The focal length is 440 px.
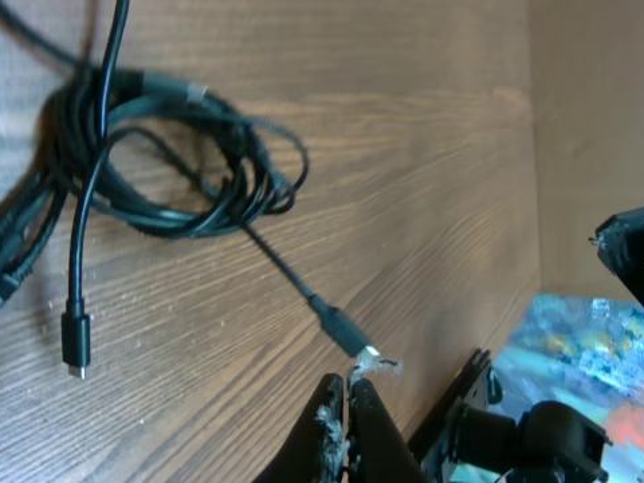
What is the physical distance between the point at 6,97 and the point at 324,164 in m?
0.210

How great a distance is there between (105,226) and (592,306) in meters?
0.993

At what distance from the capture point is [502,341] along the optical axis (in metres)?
0.733

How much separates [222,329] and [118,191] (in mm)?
115

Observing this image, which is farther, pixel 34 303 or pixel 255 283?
pixel 255 283

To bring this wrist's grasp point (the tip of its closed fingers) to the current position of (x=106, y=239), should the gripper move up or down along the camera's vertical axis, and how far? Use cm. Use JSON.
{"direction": "up", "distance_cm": 3.5}

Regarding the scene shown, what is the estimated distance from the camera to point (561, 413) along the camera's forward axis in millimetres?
441

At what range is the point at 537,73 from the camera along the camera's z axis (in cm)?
83.1

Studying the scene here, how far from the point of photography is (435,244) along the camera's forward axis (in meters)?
0.514

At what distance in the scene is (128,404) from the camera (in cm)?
23.3

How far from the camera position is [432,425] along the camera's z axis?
49.1 centimetres

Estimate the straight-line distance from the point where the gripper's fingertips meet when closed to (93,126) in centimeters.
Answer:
17.1

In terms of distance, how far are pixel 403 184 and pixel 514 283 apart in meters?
0.441

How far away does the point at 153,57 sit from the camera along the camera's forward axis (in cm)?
23.9

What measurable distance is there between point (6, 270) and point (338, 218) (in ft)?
0.773

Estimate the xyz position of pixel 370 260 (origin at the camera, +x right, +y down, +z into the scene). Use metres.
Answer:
(0.047, 0.018, 0.408)

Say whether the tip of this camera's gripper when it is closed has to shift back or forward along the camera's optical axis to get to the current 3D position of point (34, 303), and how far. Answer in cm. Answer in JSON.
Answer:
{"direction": "forward", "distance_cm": 10.5}

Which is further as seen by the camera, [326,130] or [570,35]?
[570,35]

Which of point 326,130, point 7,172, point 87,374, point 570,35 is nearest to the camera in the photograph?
point 7,172

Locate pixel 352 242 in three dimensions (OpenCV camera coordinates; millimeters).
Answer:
(27, 1, 384)

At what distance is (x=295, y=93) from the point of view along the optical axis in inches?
12.80

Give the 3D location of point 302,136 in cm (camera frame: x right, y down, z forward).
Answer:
(-1.4, -7.9, 33.1)

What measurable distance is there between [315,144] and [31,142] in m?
0.194

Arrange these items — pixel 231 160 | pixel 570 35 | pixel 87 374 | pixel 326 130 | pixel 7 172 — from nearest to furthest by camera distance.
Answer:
1. pixel 7 172
2. pixel 87 374
3. pixel 231 160
4. pixel 326 130
5. pixel 570 35

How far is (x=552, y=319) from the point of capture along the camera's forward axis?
973 millimetres

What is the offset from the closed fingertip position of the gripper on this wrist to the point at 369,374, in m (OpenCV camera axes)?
(0.040, 0.093, 0.316)

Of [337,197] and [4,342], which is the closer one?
[4,342]
